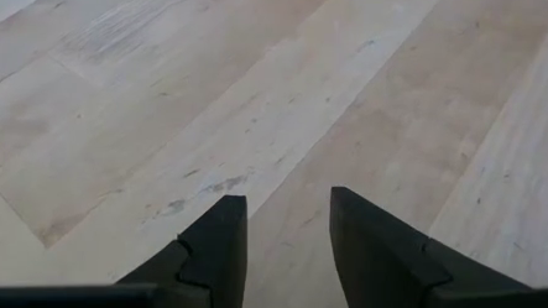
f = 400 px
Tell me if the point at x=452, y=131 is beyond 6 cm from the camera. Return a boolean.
true

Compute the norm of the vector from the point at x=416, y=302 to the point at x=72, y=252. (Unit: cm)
11.2

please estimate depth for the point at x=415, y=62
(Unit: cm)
17.5

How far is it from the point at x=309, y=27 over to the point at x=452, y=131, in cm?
8.2

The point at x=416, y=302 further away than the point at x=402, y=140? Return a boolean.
false

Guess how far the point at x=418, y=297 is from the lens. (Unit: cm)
6.4

